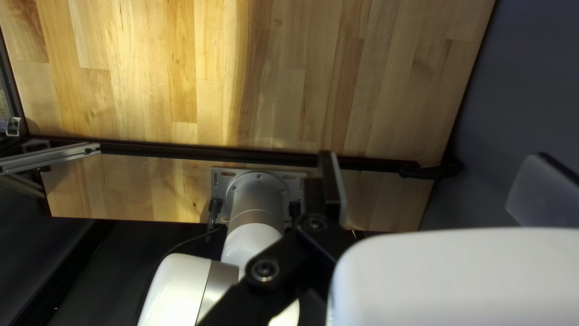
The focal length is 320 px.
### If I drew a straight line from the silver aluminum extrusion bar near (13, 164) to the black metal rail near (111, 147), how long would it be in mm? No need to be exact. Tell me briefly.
roughly 136 millimeters

